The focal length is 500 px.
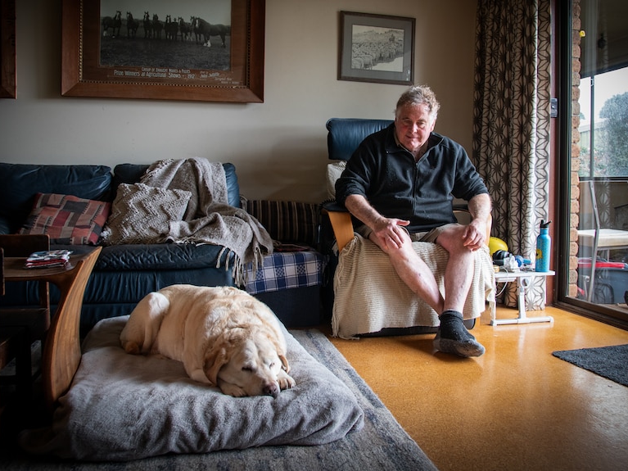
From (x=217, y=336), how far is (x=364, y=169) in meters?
1.53

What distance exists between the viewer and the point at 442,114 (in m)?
3.95

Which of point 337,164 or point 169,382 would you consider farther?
point 337,164

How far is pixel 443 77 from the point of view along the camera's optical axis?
3922mm

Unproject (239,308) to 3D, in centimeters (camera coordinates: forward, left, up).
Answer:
(168, 25, -24)

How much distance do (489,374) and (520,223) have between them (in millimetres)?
1501

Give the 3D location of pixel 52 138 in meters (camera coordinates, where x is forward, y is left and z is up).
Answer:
(3.39, 1.78, 0.66)

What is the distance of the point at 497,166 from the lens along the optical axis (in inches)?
140

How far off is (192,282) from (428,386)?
124 cm

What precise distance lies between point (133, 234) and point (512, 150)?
246 centimetres

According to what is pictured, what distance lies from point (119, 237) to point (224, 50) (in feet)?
5.12

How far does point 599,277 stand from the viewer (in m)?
3.27

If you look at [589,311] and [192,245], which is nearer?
[192,245]

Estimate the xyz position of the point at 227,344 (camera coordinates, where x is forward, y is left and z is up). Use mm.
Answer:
(1502, 260, -326)

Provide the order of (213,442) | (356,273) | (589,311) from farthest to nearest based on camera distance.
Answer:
(589,311)
(356,273)
(213,442)

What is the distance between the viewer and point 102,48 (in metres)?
3.34

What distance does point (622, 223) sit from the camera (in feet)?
10.1

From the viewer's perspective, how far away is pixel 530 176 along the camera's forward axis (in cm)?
322

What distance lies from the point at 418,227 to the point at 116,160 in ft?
7.00

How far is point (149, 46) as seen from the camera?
3.40 m

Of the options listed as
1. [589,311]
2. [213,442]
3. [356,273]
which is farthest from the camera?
[589,311]

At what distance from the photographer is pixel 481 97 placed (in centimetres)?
390

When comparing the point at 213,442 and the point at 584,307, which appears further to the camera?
the point at 584,307
